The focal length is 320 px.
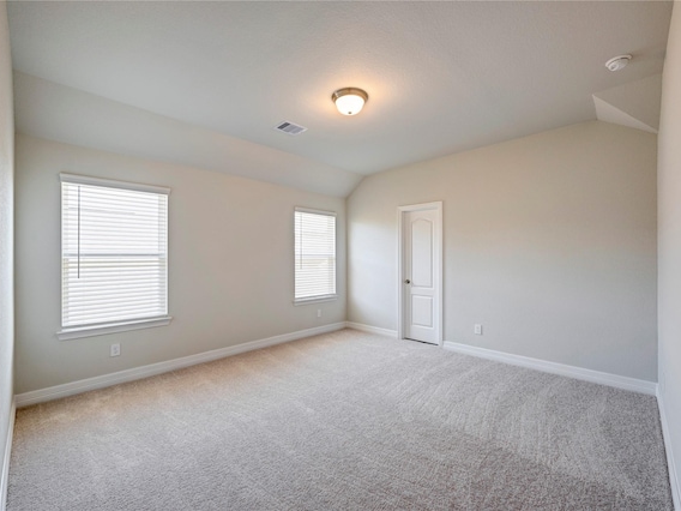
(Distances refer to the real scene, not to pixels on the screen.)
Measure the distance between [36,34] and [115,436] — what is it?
2.89 metres

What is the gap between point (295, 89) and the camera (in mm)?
2830

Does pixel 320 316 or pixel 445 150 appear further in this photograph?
pixel 320 316

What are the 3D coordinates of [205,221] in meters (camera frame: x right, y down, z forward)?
(-1.76, -0.45, 4.21)

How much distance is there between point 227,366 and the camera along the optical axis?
4.00 meters

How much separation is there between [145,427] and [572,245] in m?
4.63

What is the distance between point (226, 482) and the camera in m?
2.00

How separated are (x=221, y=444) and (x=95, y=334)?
2.01m

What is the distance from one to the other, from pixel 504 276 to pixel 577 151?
166 cm

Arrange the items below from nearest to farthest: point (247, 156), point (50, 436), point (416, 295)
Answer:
point (50, 436) → point (247, 156) → point (416, 295)

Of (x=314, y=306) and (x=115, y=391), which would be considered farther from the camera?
(x=314, y=306)

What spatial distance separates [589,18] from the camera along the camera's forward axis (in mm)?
2003

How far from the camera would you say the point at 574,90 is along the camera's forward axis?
284 cm

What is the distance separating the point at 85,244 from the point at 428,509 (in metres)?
3.80

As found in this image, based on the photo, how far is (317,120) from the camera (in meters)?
3.48

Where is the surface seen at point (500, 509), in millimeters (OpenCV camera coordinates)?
(888, 1403, 1744)

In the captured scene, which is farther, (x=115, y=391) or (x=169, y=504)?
(x=115, y=391)

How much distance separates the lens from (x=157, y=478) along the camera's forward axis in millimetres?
2040

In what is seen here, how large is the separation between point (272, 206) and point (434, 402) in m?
3.49

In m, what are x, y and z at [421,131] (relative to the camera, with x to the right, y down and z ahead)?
(0.97, -1.48, 3.76)

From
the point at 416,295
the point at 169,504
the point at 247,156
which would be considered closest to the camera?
the point at 169,504

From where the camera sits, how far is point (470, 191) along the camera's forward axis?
443cm

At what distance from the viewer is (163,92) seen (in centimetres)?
287
